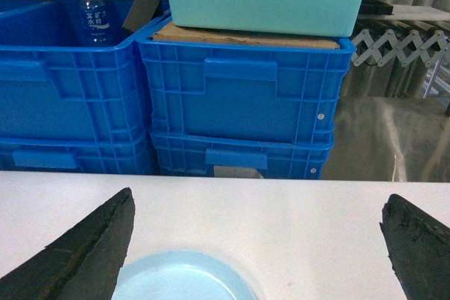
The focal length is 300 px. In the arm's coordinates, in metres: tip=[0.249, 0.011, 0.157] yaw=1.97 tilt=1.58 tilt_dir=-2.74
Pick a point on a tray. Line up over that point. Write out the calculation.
Tray: pixel (182, 280)
Where the gripper would land: below the picture
Error right in the picture ~ -0.067 m
Error up in the picture ~ 0.132 m
Picture right, in the arm's axes = (cos(yaw), sin(yaw)) = (cos(1.97), sin(1.97)) = (-0.389, 0.921)
Picture up, in the arm's axes = (-sin(yaw), cos(yaw)) = (-0.921, -0.389)
Move = error right * picture right + error up * picture up = -0.067 * (-0.389, 0.921) + 0.132 * (-0.921, -0.389) = (-0.096, -0.113) m
New position = tip + move = (0.249, 0.011) + (-0.096, -0.113) = (0.153, -0.102) m
Distance to move = sqrt((-0.096)**2 + (-0.113)**2) = 0.148 m
Lined up before the move (within 0.02 m)? 0.148 >= 0.02, so no
